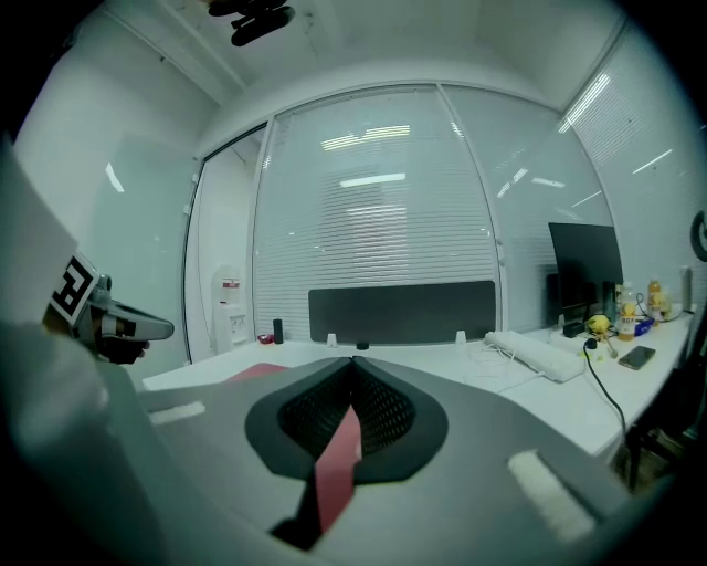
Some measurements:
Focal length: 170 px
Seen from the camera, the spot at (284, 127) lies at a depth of 916 mm.
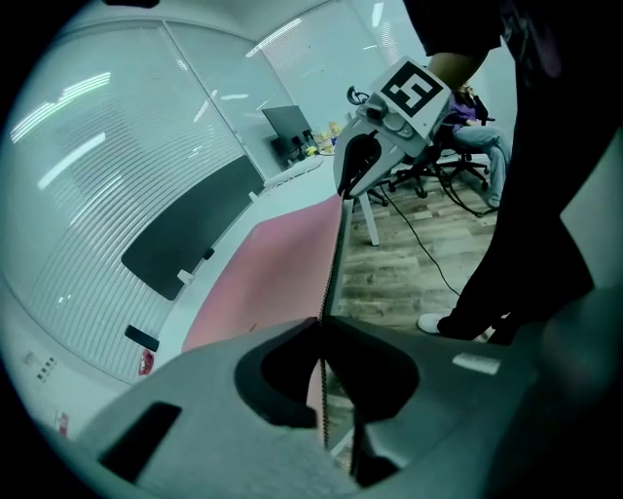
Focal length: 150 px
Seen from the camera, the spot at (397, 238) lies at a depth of 1105 mm.
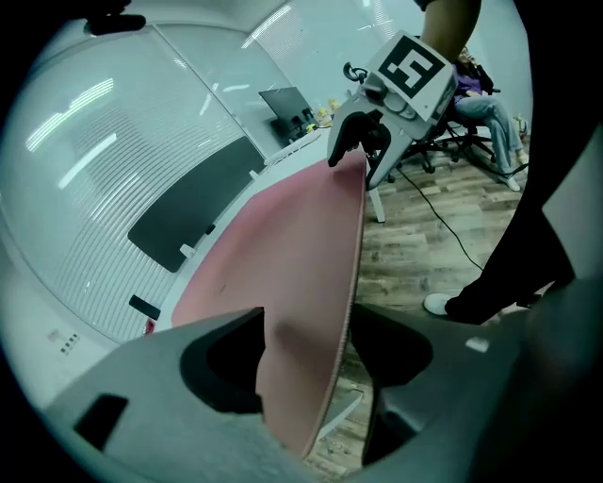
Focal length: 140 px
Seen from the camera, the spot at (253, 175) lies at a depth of 751 mm.
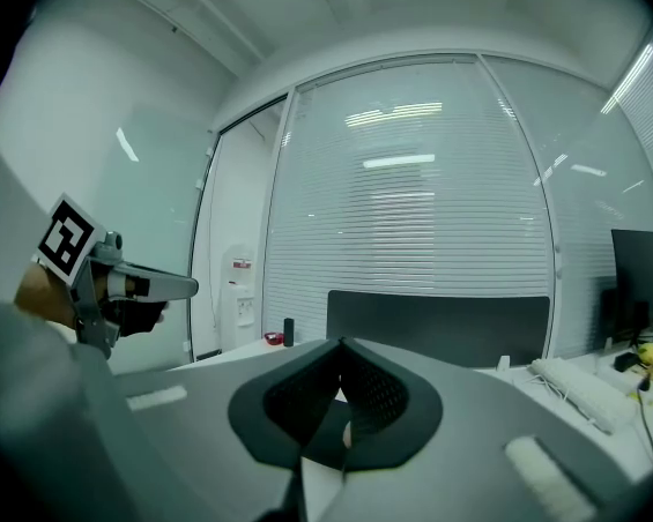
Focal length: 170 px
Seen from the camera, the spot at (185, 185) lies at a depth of 1222 mm.
